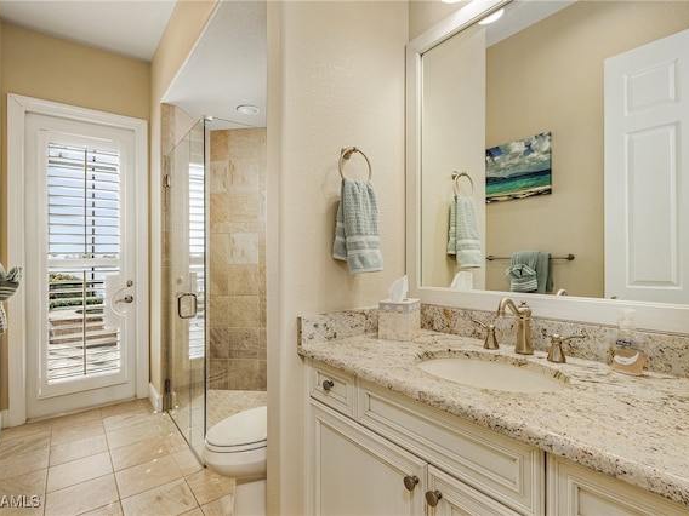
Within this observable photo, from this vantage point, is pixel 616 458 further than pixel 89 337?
No

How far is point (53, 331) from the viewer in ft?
8.67

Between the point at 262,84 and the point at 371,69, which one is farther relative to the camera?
the point at 262,84

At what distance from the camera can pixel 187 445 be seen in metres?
2.23

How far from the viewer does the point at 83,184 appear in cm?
272

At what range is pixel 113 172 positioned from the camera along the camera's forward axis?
2.85 m

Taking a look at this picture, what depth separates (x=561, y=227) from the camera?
118cm

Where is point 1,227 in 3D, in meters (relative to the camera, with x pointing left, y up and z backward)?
(2.27, 0.21, -2.43)

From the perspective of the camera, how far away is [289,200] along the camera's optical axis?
50.5 inches

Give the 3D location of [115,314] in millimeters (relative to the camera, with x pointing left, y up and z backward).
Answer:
(1772, -437, -2838)

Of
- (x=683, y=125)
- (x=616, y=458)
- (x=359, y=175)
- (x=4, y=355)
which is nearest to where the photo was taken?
(x=616, y=458)

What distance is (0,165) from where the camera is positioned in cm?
240

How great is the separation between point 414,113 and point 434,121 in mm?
100

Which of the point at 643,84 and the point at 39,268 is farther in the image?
the point at 39,268

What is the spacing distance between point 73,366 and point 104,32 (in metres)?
2.44

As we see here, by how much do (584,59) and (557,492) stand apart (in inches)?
46.8

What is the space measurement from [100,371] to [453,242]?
282 cm

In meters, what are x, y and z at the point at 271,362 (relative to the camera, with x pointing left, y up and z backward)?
(0.27, -0.38, -1.33)

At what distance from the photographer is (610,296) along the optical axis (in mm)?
1061

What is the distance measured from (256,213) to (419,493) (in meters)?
2.40

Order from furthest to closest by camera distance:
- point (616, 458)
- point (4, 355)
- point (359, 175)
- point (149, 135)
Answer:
point (149, 135) → point (4, 355) → point (359, 175) → point (616, 458)

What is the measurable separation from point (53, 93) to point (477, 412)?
11.1 feet

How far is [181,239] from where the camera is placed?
248 cm
